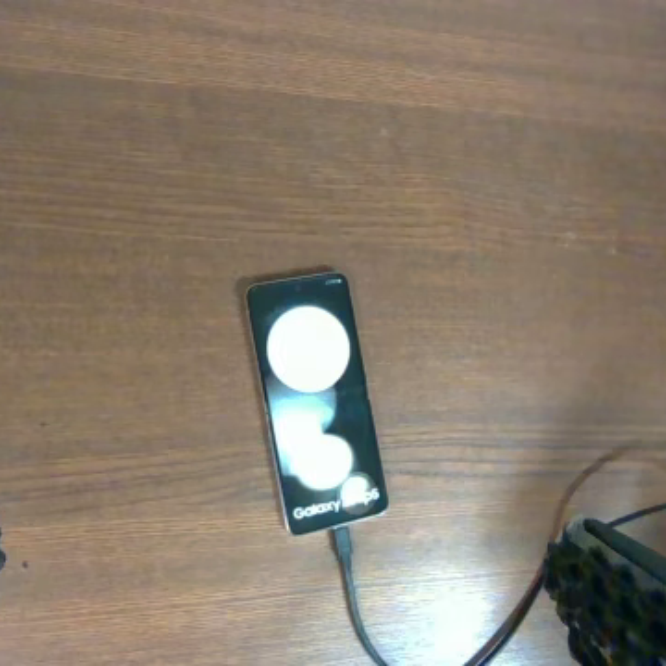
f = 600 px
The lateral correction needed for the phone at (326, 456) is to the right.
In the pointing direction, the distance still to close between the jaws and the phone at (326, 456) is 9.8 inches.
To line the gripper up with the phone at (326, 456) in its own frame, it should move 1.0 inches to the right and 6.8 inches down.
